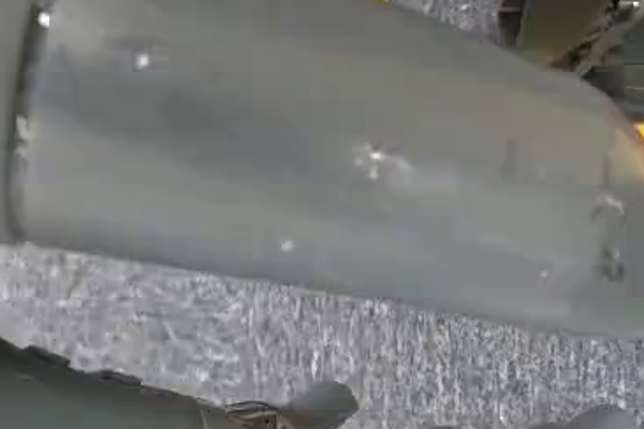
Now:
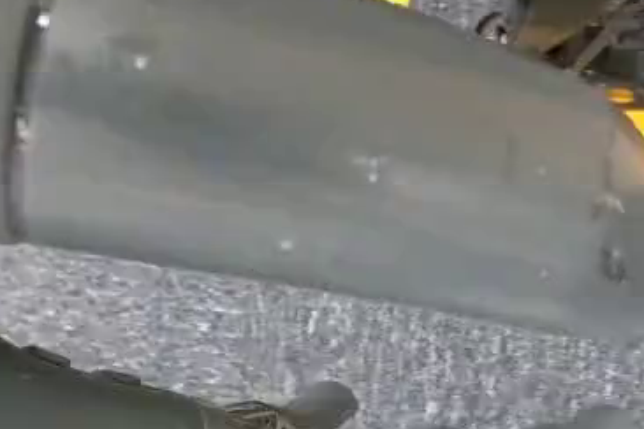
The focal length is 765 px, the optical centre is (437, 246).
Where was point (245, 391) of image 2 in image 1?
out of view
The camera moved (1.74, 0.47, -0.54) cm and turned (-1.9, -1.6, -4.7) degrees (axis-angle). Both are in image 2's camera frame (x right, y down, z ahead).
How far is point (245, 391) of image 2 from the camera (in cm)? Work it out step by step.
Same point in image 1: out of view, so can't triangulate
Depth ≈ 80.0 cm
